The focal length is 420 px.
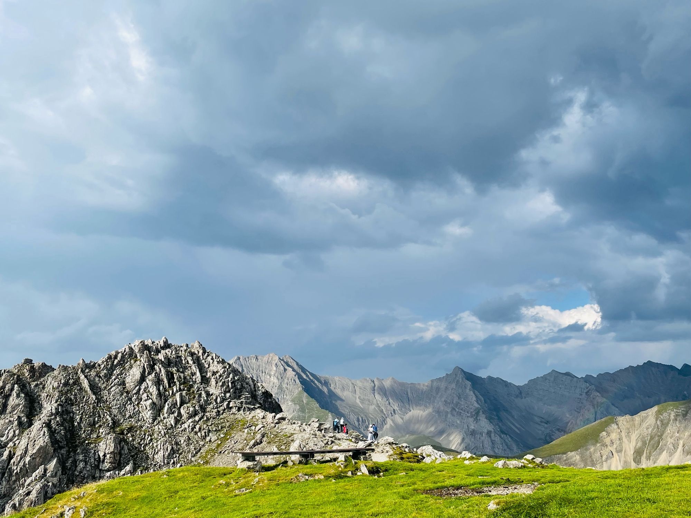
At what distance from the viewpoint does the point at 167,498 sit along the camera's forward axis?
5131cm

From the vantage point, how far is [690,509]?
23922mm

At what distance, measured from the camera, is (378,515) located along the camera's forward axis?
3067cm

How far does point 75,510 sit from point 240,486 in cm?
2043

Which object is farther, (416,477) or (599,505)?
(416,477)

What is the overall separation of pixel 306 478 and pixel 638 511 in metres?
34.0

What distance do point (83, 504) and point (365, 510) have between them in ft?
134

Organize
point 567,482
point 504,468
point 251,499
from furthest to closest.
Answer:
point 504,468 > point 251,499 > point 567,482

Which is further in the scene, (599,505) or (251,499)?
(251,499)

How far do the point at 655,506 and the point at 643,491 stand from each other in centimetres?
393

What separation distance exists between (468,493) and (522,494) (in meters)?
7.58

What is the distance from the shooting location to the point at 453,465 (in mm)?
56938

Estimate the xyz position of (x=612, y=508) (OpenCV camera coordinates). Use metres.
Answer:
(16.22, 15.19, 25.38)

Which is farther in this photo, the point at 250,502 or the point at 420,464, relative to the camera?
the point at 420,464

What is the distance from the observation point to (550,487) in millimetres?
32000

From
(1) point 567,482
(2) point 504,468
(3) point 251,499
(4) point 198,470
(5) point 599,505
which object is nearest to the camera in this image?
(5) point 599,505

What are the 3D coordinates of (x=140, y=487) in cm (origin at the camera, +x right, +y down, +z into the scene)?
(-2778, 3096, 5647)

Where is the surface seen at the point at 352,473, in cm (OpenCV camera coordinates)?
(88, 2537, 4941)

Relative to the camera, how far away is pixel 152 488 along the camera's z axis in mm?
55844

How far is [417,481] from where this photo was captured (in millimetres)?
43000

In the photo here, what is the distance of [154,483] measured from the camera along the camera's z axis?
5822 cm

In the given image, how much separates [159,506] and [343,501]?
85.4 ft

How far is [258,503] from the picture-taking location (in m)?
40.4
